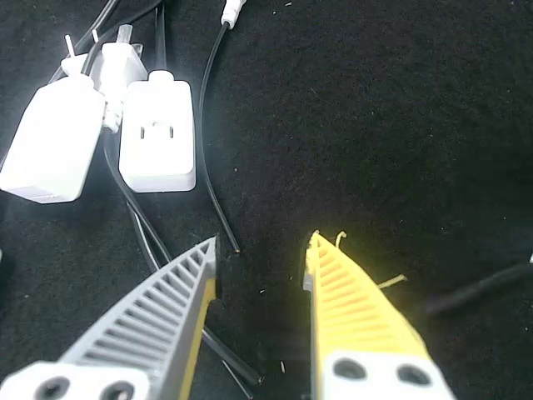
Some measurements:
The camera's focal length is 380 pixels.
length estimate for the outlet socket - 58mm
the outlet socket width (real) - 31mm
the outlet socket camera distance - 163mm
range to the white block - 153mm
